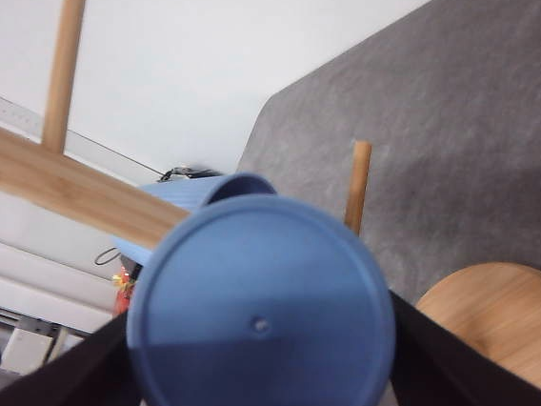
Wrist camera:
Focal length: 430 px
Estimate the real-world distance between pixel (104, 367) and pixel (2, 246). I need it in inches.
96.5 in
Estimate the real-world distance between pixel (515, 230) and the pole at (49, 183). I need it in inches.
12.5 in
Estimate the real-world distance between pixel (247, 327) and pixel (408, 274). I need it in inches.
13.6 in
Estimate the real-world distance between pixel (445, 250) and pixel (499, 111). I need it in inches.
5.3 in
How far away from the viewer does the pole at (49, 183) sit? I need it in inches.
7.0 in
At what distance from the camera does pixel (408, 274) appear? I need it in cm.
40.4 cm
